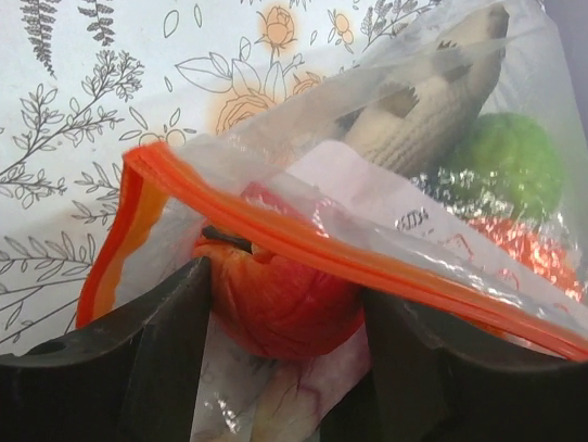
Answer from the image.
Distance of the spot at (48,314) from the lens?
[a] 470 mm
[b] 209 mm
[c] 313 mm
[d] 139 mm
d
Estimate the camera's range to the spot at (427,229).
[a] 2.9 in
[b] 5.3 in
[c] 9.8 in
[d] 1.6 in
b
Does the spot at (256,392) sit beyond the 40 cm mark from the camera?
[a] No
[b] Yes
a
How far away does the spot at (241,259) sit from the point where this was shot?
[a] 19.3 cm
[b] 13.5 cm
b
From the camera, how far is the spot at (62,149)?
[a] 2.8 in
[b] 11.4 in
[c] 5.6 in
c
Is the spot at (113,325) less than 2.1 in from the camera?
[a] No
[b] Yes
a
